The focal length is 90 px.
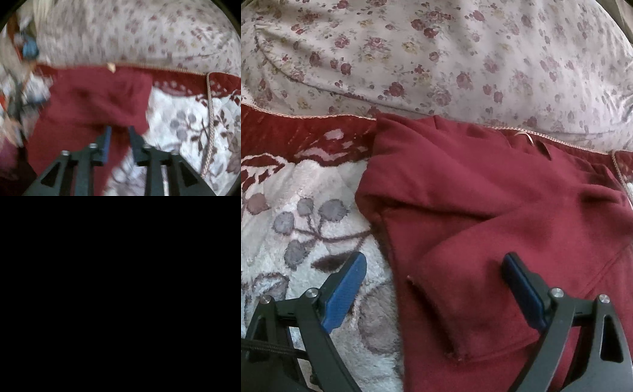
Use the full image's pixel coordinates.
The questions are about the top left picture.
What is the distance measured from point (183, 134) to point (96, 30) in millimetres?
467

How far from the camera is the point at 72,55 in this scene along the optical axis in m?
0.401

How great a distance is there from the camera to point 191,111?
0.537 ft

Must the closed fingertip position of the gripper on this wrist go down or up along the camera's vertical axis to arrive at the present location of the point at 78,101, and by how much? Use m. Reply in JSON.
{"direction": "up", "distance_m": 0.042}

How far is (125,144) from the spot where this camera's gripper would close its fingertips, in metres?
0.038

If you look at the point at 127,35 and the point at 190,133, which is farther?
the point at 127,35

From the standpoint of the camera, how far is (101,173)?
11.9 cm

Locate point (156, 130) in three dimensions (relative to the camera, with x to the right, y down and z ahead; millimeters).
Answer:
(68, 50, 156)

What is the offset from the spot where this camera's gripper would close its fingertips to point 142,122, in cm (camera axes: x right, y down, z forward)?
(4.0, -0.2, 3.2)

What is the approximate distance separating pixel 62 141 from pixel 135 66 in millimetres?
321

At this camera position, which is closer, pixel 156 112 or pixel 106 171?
pixel 106 171

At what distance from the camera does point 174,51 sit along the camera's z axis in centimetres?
24.2

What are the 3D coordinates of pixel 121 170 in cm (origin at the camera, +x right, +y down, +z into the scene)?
(0.3, 10.7, 12.2)

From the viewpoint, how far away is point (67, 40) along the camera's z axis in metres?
0.378

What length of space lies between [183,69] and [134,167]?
33.9cm

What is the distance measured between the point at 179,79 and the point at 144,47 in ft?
0.541

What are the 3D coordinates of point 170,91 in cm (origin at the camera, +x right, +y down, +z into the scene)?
(13.2, -3.1, 21.2)

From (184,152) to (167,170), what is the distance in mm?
94

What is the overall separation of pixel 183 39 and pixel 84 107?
1.269 feet

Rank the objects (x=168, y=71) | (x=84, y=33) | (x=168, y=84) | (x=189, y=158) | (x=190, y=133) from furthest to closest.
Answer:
(x=84, y=33), (x=168, y=71), (x=168, y=84), (x=190, y=133), (x=189, y=158)

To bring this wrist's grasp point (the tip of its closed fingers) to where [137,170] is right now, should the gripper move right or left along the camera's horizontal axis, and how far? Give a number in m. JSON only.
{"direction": "right", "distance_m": 0.028}

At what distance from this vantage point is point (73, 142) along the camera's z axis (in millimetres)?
157

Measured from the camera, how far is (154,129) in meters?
0.158

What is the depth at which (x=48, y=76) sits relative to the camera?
45.4 cm

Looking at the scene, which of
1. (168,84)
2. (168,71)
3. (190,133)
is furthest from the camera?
(168,71)

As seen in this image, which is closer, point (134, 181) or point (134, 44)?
point (134, 181)

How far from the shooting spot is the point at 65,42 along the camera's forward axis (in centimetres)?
38.5
